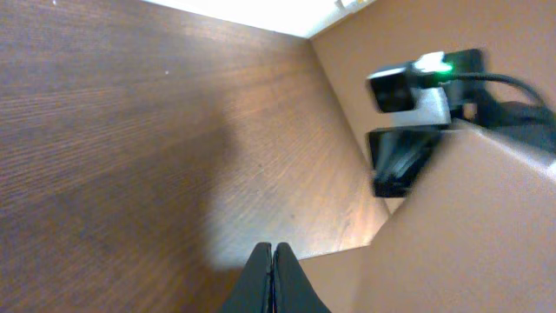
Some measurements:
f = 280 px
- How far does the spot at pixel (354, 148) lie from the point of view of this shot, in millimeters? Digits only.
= 787
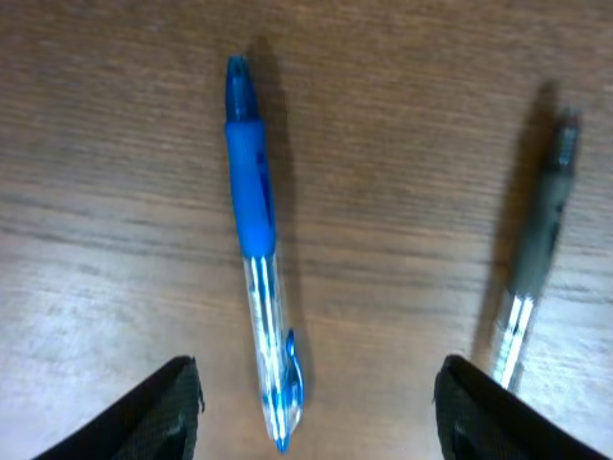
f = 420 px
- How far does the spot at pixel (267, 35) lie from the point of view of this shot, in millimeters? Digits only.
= 114
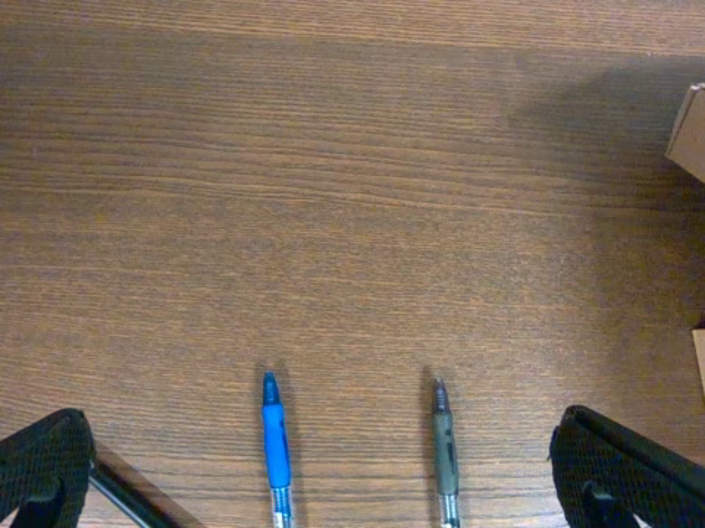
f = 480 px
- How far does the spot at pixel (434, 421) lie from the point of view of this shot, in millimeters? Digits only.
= 252
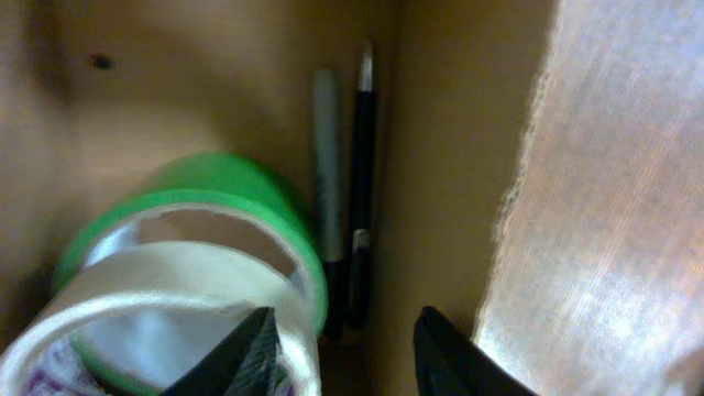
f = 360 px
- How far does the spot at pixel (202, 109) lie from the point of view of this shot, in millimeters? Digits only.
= 148
